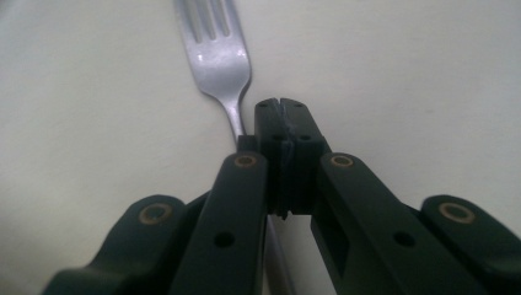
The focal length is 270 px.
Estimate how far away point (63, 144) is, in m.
0.11
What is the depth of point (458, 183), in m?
0.11
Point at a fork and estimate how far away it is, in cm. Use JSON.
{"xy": [218, 55], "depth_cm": 10.7}
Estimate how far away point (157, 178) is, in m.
0.10
